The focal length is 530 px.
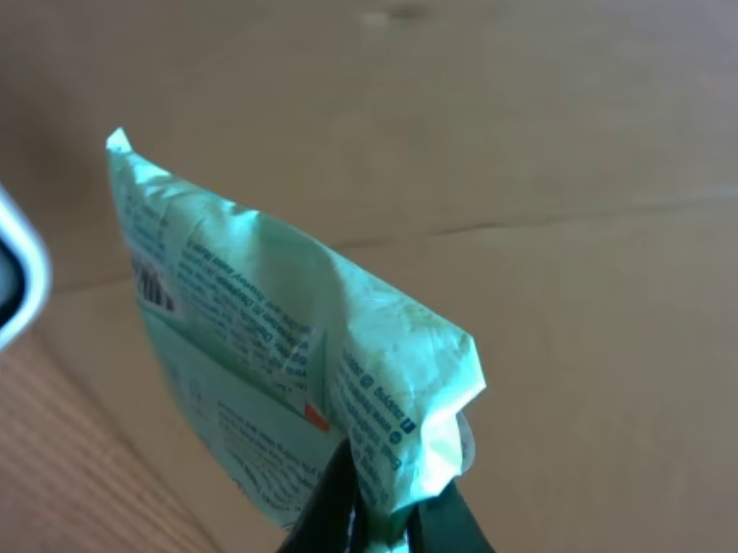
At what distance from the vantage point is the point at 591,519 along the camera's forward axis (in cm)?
42.4

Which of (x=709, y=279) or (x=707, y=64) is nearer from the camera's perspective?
(x=707, y=64)

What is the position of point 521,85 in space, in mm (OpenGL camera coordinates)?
(63, 79, -213)

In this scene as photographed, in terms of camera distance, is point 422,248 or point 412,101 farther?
point 422,248

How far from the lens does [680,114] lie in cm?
21.5

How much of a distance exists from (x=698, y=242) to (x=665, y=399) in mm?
123

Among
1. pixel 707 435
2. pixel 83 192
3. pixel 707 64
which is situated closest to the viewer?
pixel 707 64

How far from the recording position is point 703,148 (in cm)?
22.3

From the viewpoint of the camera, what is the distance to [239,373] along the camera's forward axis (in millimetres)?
120

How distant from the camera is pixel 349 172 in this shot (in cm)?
24.4

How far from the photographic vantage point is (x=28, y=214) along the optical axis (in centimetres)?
27.1

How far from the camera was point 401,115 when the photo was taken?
0.226 m

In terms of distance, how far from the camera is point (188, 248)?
0.386 ft

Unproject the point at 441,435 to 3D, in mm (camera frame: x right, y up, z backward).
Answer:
(11, -24, -78)

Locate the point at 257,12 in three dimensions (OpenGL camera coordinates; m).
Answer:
(-0.043, 0.102, -0.204)

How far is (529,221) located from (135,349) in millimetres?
249

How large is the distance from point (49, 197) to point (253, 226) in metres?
0.202

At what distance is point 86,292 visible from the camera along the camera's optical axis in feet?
0.996

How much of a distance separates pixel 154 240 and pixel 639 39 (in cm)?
19.0

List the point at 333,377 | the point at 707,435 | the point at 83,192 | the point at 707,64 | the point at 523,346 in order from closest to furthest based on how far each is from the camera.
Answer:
the point at 333,377 < the point at 707,64 < the point at 83,192 < the point at 523,346 < the point at 707,435

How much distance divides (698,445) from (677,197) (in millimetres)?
209

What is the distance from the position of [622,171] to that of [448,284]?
0.331 ft

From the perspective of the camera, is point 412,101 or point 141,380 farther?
point 141,380
